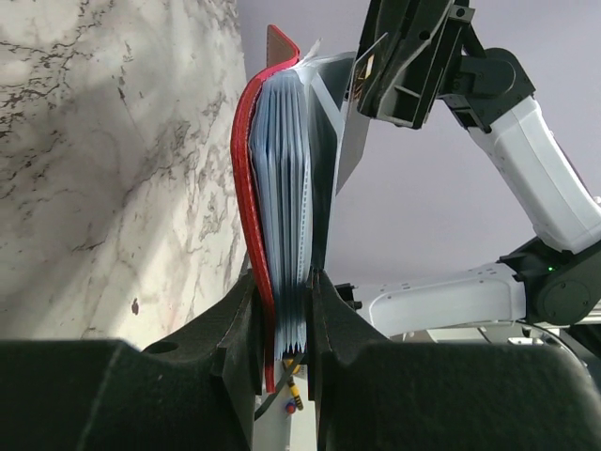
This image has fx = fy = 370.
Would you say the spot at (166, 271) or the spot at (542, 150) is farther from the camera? the spot at (542, 150)
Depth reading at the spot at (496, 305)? 0.418 m
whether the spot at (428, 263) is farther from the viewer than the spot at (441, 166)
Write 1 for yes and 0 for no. 1
